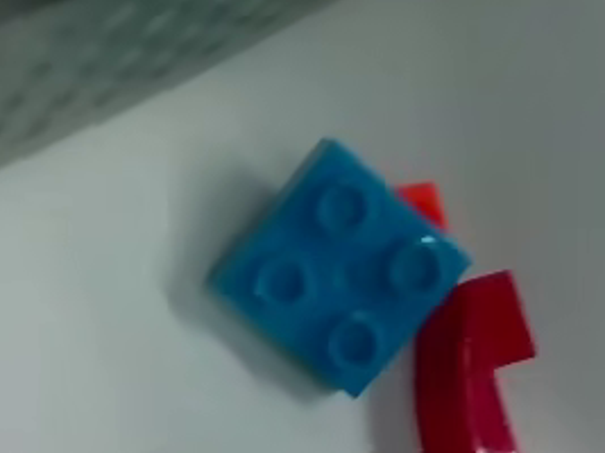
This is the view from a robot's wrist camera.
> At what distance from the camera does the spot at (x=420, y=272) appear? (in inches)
~9 in.
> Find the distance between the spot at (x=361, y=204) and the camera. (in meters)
~0.22 m.
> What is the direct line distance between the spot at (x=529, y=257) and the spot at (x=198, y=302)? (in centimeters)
~7 cm.
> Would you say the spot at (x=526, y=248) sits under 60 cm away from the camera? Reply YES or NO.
YES.
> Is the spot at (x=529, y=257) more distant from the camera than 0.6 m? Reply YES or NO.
NO.
